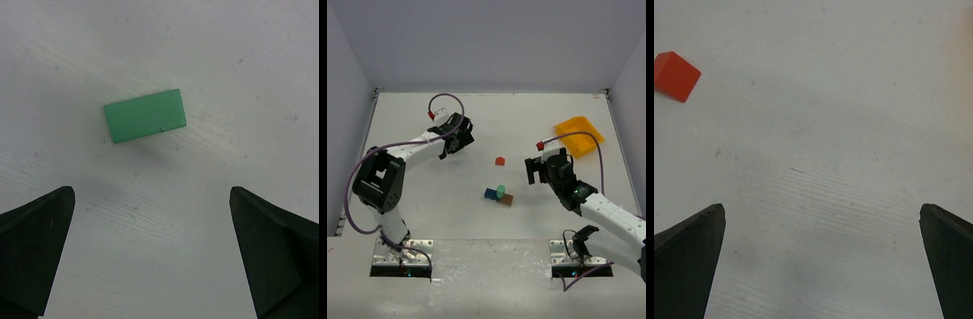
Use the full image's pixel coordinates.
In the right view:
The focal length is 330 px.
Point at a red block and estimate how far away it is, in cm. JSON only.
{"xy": [670, 76], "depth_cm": 24.3}
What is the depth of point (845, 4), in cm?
28.7
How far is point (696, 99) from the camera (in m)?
0.257
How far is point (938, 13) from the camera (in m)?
0.296
